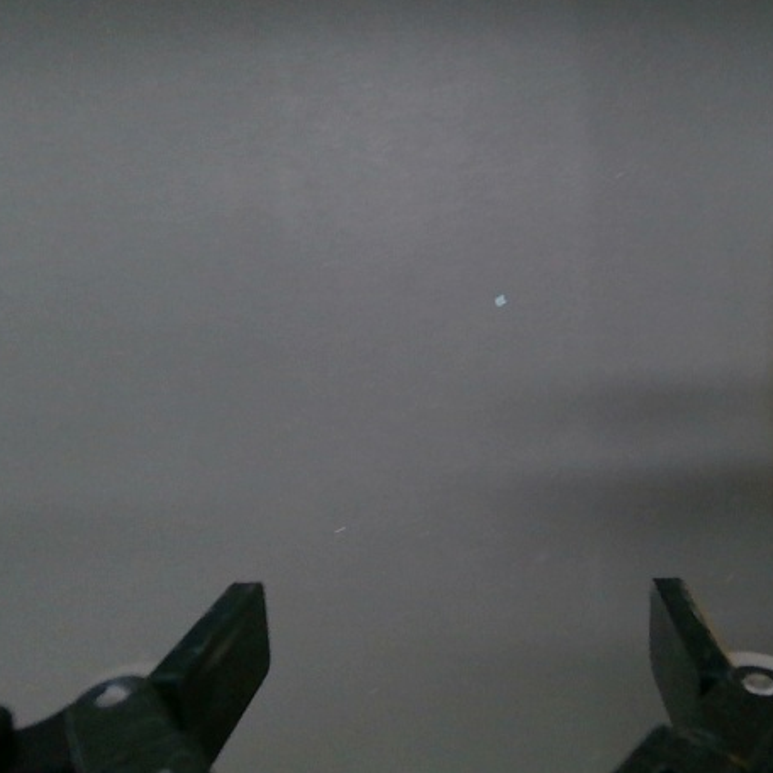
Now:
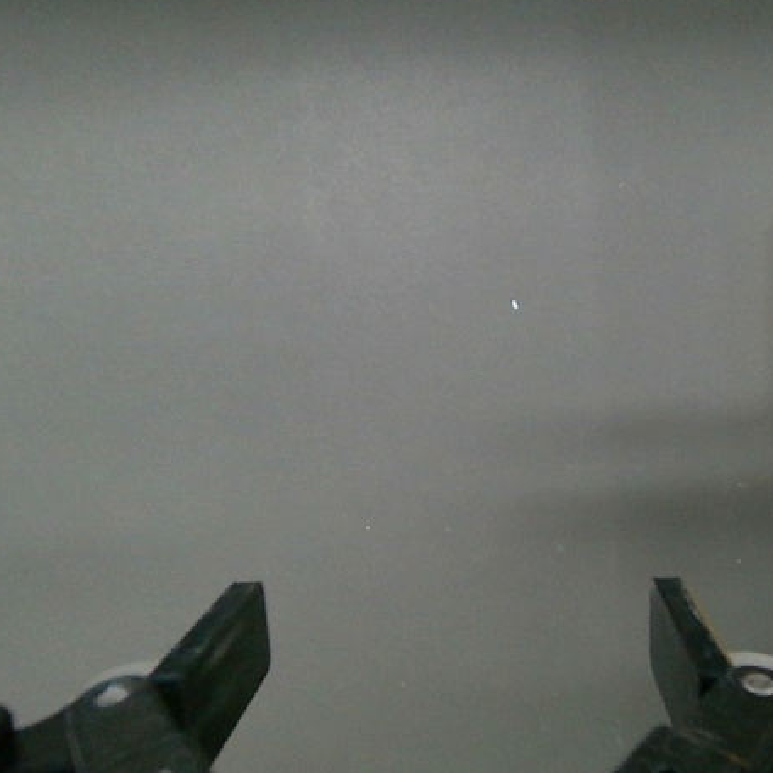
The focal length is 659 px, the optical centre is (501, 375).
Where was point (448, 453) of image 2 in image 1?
[425, 455]
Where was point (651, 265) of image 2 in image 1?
[648, 262]
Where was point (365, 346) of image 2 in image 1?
[340, 339]
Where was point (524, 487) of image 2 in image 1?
[505, 493]
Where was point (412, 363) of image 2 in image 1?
[389, 359]
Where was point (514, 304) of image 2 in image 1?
[501, 299]
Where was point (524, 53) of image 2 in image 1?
[518, 27]
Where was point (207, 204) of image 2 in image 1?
[174, 181]
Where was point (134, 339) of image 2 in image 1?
[96, 324]
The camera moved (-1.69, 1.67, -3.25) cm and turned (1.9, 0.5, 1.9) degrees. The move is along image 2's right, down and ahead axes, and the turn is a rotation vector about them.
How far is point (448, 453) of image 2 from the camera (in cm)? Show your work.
In image 1: (425, 455)
Lens distortion: small
Corrected for the turn = (425, 455) rotated by (-1.9, -0.5, -1.9) degrees = (422, 480)
Shift in y = 480 - 453 = 27 px
Pixels from centre = 480 - 375 = 105 px
Depth = (focal length * move down - pixels from centre * move ahead) / shift = (659 * 1.67 - 105 * (-3.25)) / 27 = (1100.53 - (-341.25)) / 27 = 1441.78 / 27 = 53.4 cm
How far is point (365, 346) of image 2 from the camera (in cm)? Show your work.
In image 1: (340, 339)
Lens distortion: small
Corrected for the turn = (340, 339) rotated by (-1.9, -0.5, -1.9) degrees = (333, 366)
Shift in x = 333 - 365 = -32 px
Pixels from centre = 333 - 501 = -168 px
Depth = (focal length * move right - pixels from centre * move ahead) / shift = (659 * (-1.69) - (-168) * (-3.25)) / (-32) = (-1113.71 - 546) / (-32) = -1659.71 / (-32) = 51.9 cm
